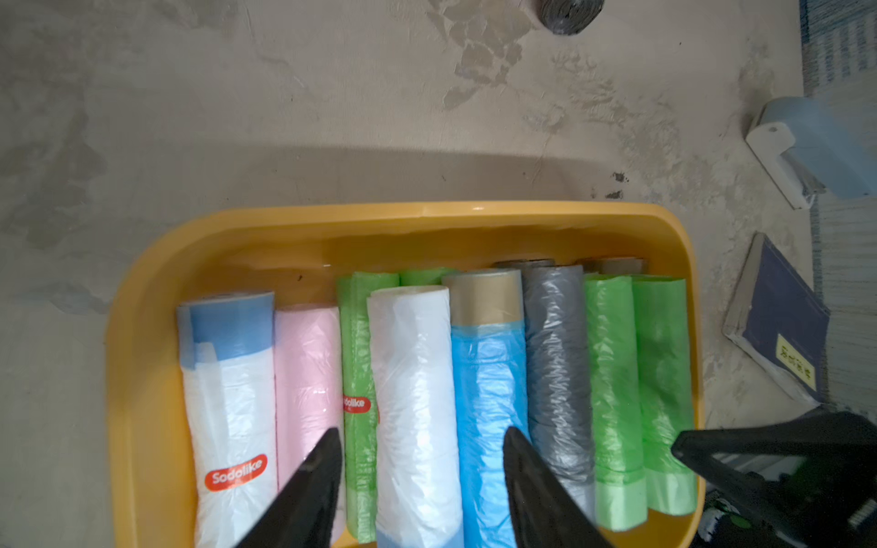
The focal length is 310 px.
- fingertips nearer the pink roll at 304,371 or the blue roll at 489,389: the blue roll
- fingertips nearer the white roll at 412,403 or the labelled roll at 227,403: the white roll
- jaw tips to the storage box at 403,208 forward along the tool axis: 8.8 centimetres
- left or right from the jaws to the storage box: left
- the storage box vertical alignment error from the tool axis, hand camera: 4.2 centimetres up
